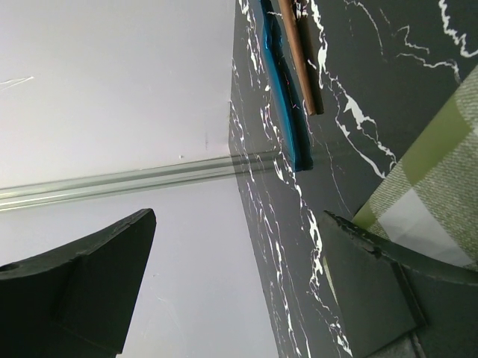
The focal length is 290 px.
- Measure the gap from the fingertips to the fabric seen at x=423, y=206. Round it.
- approximately 0.08 m
